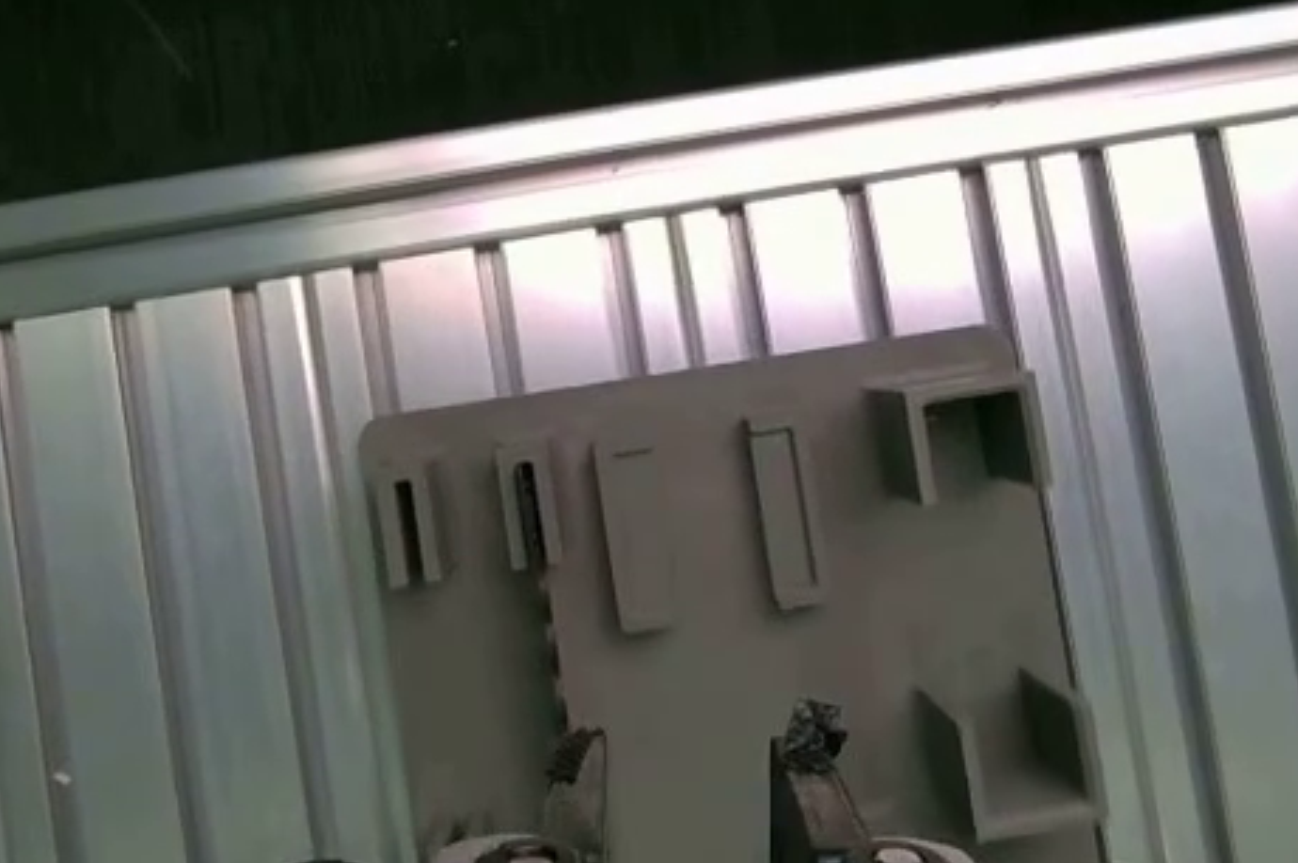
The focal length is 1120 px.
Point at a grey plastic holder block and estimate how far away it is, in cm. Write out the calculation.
Location: (698, 551)
Opposite edges: (401, 715), (1060, 615)
Apparent size = √((1060 - 401)² + (715 - 615)²) = 667 px
Real size ≈ 20.7 cm
Depth = focal length · real size / apparent size = 1120 · 20.7 / 667 = 34.8 cm
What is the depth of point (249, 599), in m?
0.350
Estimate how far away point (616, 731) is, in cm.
34.1
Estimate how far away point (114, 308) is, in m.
0.358
